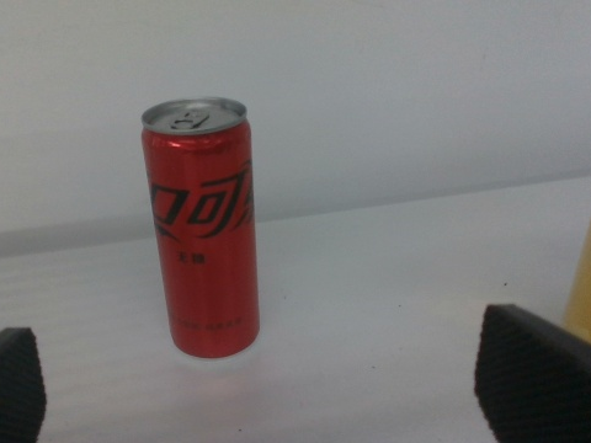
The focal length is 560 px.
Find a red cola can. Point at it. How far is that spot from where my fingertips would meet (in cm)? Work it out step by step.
Where the fingertips would meet: pixel (258, 358), depth ≈ 11.9 cm
Red cola can: pixel (195, 133), depth ≈ 26.9 cm
Forward = object depth - fingertip depth = 26.9 - 11.9 = 15.0 cm
Right of the fingertips ≈ -2.6 cm
Down from the fingertips ≈ -7.3 cm
Straight-line distance = sqrt(forward^2 + right^2 + down^2) = sqrt(15.0^2 + (-2.6)^2 + (-7.3)^2) = 16.9 cm
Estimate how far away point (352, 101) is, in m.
0.503
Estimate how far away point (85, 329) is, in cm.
38.3
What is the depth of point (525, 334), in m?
0.094
